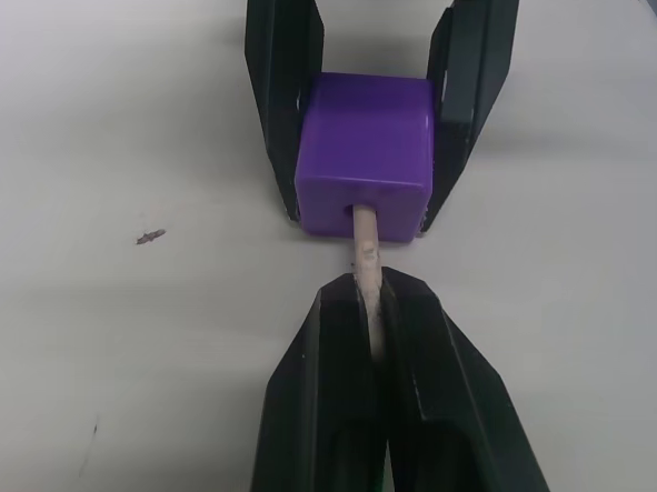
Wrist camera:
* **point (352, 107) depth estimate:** 9.7 centimetres
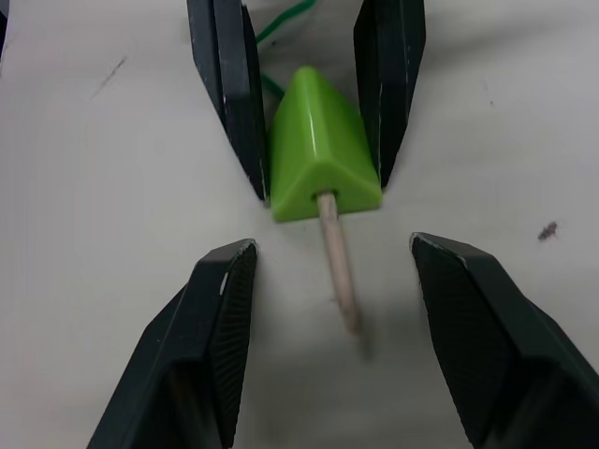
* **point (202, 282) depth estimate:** 7.0 centimetres
